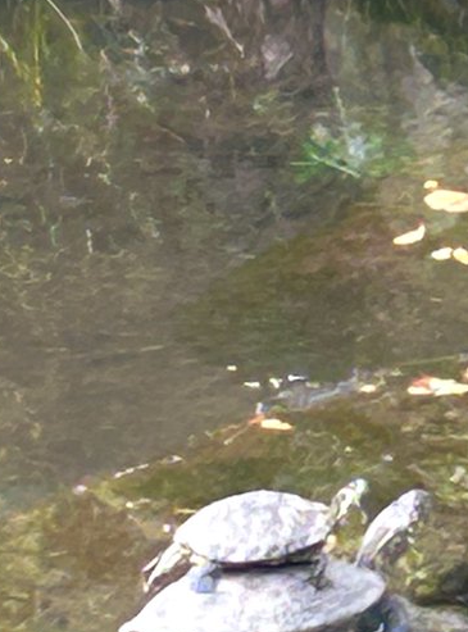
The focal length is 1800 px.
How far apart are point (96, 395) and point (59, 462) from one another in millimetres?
343

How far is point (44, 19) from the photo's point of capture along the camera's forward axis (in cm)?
814

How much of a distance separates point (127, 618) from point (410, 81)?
3.63 metres

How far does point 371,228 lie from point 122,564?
1901 mm

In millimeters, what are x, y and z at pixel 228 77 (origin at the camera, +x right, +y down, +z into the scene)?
(-18, -916, 7077)

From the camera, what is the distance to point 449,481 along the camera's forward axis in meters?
4.07

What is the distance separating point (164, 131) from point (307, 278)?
1477 mm

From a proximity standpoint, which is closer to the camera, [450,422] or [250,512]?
[250,512]

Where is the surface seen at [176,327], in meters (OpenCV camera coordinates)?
(-0.16, 0.03, 5.00)

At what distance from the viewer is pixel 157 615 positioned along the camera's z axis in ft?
11.0

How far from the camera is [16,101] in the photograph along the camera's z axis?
6988mm

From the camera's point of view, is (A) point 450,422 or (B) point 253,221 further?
(B) point 253,221

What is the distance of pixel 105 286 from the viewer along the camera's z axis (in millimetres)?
5280

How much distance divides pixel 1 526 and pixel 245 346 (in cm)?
101

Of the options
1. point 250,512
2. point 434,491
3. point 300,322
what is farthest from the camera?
point 300,322

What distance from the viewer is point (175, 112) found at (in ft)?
22.0

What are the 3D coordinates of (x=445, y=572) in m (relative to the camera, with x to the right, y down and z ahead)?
(0.45, 0.54, 3.76)

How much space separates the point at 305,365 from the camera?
4.70 meters

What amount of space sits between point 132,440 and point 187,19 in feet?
12.8

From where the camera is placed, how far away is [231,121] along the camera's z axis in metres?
6.57

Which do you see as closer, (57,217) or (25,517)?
(25,517)

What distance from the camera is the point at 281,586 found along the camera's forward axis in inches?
131

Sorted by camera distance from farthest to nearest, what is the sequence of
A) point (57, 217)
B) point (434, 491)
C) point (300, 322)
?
1. point (57, 217)
2. point (300, 322)
3. point (434, 491)
